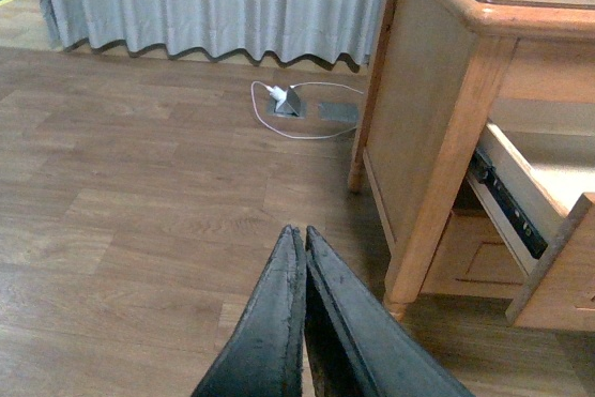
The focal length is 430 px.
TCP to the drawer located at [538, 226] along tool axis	0.206 m.
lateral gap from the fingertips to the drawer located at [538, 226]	0.236 m to the right.
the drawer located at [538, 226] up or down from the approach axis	Down.
